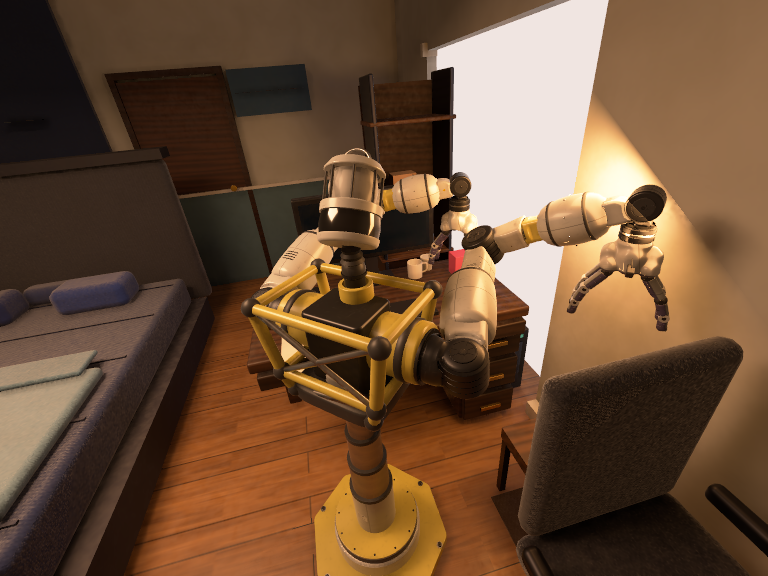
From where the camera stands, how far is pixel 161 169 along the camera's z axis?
262.1cm

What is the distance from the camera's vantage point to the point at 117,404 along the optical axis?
1784 mm

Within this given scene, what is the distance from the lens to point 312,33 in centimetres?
315.3

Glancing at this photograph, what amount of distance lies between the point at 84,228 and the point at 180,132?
1.195 metres

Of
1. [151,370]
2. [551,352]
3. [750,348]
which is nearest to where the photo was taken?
[750,348]

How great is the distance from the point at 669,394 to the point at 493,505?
114.4 cm

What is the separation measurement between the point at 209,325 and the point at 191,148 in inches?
66.63

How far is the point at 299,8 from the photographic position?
3.051m

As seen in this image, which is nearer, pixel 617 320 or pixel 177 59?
pixel 617 320

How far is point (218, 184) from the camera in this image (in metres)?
3.483

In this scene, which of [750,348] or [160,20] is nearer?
[750,348]

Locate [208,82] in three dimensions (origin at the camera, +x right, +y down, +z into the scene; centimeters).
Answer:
(-156.1, -182.8, 309.2)

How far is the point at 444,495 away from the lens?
1695 millimetres

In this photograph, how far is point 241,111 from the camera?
10.664 ft

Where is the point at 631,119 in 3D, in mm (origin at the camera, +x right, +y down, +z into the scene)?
(823, -561, 1157)

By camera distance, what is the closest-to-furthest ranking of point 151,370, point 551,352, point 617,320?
point 617,320
point 551,352
point 151,370

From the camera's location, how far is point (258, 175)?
3586 millimetres

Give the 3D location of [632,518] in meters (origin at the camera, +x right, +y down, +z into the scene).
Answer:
(0.751, 0.696, 1.050)

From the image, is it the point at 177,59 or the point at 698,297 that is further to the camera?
the point at 177,59

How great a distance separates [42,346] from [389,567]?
2412mm

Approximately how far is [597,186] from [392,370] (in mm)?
1091

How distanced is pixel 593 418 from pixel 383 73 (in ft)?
11.839

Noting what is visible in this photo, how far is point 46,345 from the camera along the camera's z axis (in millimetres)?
2176
